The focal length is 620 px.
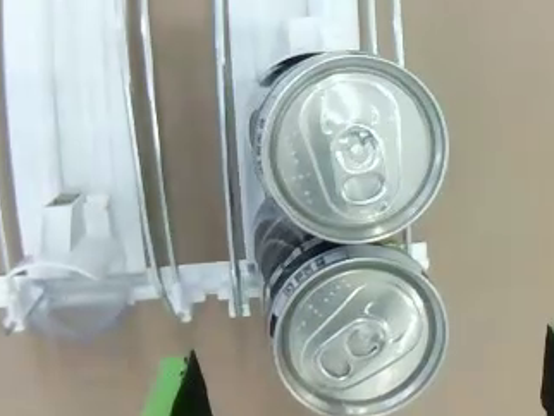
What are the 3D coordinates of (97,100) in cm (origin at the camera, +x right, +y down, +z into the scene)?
(-9.0, -5.2, 30.1)

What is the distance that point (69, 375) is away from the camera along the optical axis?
13.42 inches

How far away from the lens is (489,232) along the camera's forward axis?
33.8 cm

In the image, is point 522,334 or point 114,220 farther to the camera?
point 522,334

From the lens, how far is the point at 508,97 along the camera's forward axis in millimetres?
323

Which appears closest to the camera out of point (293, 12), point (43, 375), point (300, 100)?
point (300, 100)

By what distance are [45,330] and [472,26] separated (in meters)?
0.290

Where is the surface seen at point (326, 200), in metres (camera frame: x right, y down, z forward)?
(0.014, -0.002, 0.175)

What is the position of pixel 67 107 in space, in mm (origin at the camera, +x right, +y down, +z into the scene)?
(-106, -49, 300)

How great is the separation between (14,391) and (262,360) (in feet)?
0.492

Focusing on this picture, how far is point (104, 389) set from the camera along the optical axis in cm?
34.4

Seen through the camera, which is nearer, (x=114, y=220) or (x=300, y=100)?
(x=300, y=100)

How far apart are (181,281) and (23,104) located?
12.3cm

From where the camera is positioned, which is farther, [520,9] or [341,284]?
[520,9]

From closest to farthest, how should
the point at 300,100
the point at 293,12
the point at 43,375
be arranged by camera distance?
1. the point at 300,100
2. the point at 293,12
3. the point at 43,375

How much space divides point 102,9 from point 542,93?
241 millimetres

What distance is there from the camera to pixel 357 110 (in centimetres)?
17.2

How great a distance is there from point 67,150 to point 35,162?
0.019m

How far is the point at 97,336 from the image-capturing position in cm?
33.7

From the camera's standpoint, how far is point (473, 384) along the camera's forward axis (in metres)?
0.358

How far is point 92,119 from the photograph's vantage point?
0.992 ft

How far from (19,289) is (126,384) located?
8.1 centimetres

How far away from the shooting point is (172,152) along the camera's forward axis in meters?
0.312
